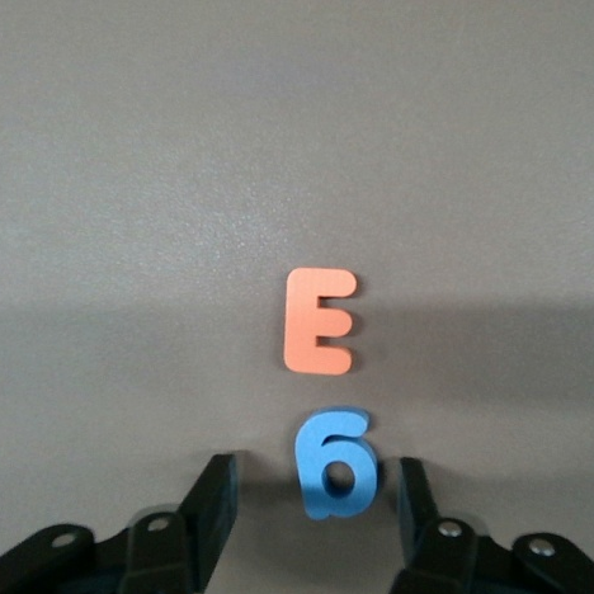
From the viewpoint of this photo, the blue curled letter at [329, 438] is 152 mm away.
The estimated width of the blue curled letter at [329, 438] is 24 mm.
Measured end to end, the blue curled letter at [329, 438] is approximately 34 mm.
